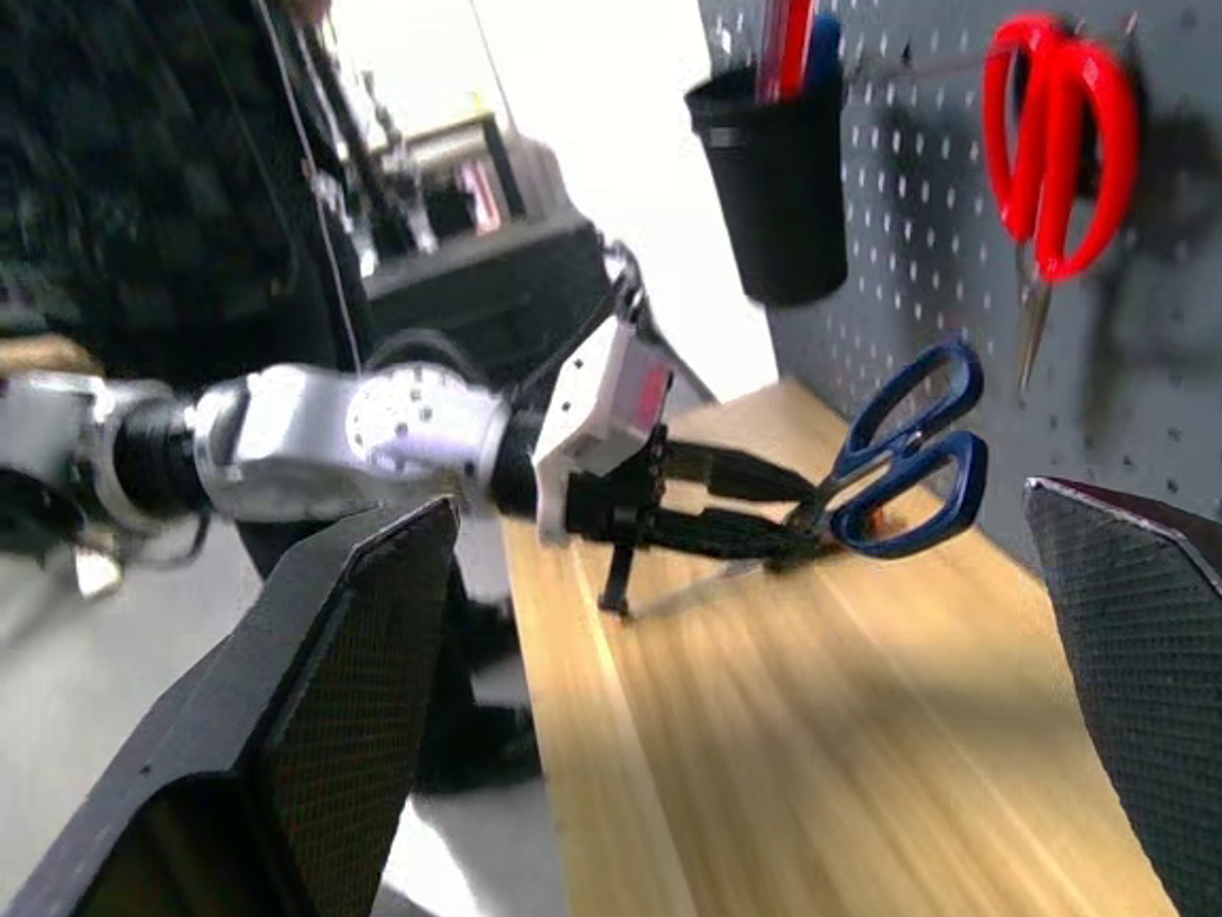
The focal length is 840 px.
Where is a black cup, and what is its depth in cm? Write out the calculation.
Position in the image: (771, 151)
Edges: (718, 188), (841, 184)
Apparent size = √((841 − 718)² + (188 − 184)²) = 123 px
Real size ≈ 6.1 cm
Distance from the camera = focal length × real size ÷ apparent size = 840 × 6.1 ÷ 123 = 41.7 cm
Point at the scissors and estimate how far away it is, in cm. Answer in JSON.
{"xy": [1072, 73], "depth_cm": 26.0}
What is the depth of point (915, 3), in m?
0.38
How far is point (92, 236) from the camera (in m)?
0.85
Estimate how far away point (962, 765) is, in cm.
36.7
